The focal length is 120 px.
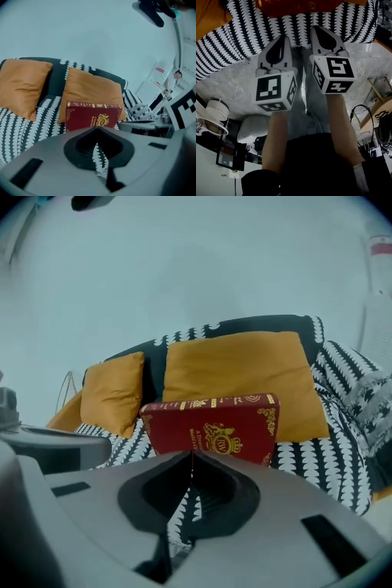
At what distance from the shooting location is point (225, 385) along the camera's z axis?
0.948 ft

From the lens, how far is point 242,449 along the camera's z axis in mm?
178

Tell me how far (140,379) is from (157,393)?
146 millimetres

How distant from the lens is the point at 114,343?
1.854ft

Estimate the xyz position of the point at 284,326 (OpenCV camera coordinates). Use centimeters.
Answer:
(34.2, -25.4, 34.7)

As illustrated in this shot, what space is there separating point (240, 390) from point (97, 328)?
0.829 m

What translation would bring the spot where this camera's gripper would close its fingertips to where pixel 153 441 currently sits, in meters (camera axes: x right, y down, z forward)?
(-0.083, 0.052, 0.121)

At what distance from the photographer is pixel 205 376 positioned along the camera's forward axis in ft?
1.023

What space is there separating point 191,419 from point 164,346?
0.401 metres

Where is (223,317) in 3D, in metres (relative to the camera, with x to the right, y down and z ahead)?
(0.116, -0.307, 0.425)

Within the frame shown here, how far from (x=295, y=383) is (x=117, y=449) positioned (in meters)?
0.601

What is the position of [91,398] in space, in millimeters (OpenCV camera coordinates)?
(-483, 30, 426)

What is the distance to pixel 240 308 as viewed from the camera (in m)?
0.388

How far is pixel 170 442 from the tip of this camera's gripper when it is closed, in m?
0.128

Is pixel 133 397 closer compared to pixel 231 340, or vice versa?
pixel 231 340

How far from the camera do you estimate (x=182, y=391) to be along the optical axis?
12.64 inches

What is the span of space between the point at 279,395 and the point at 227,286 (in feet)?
1.437

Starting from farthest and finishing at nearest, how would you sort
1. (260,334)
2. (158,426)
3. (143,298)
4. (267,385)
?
(143,298) → (260,334) → (267,385) → (158,426)

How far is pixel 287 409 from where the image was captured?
0.228 meters

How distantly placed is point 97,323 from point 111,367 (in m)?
0.364

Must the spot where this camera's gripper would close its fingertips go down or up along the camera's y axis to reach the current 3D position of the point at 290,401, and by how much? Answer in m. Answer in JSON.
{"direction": "up", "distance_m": 0.031}

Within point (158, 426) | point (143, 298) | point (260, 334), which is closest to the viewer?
point (158, 426)

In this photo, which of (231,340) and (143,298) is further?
(143,298)

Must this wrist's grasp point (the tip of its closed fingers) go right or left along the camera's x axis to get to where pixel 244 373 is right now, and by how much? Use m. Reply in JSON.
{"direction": "right", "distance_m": 0.133}

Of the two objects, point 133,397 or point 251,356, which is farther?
point 133,397

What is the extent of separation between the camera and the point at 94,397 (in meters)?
0.420

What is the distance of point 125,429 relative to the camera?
0.391 meters
